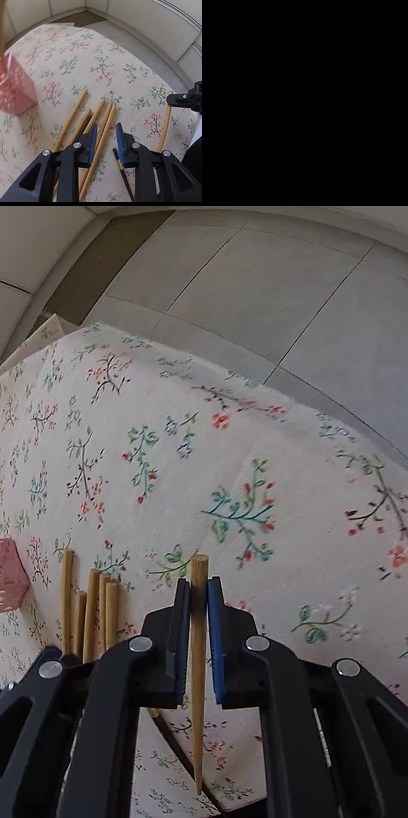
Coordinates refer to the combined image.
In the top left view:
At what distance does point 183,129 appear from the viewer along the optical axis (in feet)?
0.570

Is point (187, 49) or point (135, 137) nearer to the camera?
point (135, 137)

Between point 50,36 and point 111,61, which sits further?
point 50,36

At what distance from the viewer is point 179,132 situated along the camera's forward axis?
17.1 centimetres

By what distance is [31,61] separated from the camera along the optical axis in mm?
221

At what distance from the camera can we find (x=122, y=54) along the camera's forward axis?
23.7 cm

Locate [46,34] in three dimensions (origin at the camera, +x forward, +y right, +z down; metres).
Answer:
(0.262, -0.192, -0.228)

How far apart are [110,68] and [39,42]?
254 mm

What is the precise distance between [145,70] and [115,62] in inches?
2.95

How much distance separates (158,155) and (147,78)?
18.9 cm

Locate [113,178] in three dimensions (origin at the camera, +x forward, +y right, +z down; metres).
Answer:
(0.139, 0.020, 0.135)

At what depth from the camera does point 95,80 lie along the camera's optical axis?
0.673 ft

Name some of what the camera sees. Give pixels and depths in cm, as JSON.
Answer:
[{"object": "dark chopstick", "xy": [122, 173], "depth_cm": 14.1}, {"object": "loose chopsticks", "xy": [109, 120], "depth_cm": 17.2}]

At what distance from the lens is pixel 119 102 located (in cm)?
19.1

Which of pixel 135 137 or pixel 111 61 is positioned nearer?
pixel 135 137

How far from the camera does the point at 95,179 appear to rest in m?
0.138

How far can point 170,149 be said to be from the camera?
6.20 inches

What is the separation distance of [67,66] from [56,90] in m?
0.063
